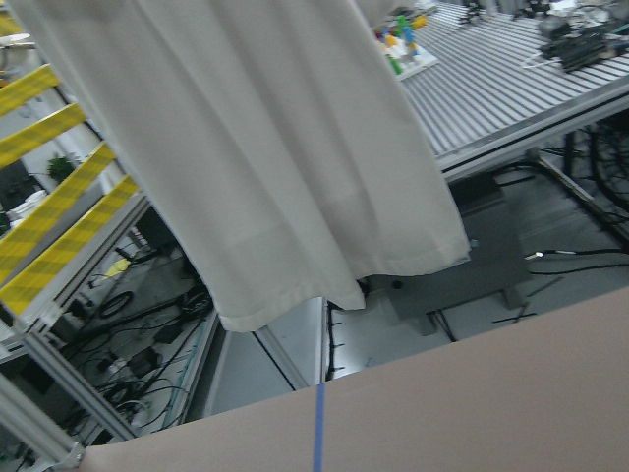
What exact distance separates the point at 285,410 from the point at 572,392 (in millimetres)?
323

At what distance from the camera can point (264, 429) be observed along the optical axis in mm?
562

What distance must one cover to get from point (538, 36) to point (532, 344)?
108.8 cm

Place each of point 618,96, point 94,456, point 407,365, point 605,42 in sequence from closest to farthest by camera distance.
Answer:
point 407,365 → point 94,456 → point 618,96 → point 605,42

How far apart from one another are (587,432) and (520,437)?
2.08 inches

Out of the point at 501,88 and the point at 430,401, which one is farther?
the point at 501,88

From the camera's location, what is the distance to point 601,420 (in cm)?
37.7

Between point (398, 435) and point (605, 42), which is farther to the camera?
point (605, 42)

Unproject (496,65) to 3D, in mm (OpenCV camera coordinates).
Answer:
(491, -464, 1227)

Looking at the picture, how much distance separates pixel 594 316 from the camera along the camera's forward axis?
0.470m

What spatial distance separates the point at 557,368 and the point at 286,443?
0.301 metres

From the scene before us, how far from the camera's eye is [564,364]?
0.439 metres

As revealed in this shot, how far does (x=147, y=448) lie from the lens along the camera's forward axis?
2.073 feet

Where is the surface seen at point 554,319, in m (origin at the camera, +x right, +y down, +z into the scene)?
(0.258, 0.087, 0.490)

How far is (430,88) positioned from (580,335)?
103.3cm

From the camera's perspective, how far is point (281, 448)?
0.521 meters

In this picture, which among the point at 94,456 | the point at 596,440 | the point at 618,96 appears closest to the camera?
the point at 596,440

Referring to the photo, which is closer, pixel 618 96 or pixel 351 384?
pixel 351 384

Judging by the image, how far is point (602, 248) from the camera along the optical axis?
58.88 inches

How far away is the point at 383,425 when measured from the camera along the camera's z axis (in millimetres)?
482

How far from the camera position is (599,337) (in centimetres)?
44.5

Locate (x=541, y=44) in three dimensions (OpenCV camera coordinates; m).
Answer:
(0.595, -0.507, 1.194)

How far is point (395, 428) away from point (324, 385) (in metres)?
0.129
